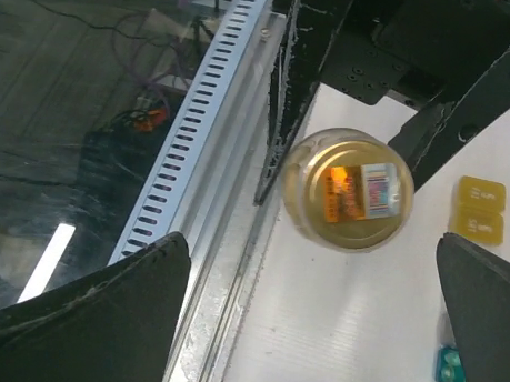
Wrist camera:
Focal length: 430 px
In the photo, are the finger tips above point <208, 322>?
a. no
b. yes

b

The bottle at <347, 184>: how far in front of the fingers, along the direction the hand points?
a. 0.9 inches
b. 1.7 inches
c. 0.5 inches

c

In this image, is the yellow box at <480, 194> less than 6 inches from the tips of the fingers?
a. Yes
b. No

b

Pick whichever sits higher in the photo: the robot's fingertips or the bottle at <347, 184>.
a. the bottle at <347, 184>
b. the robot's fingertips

a

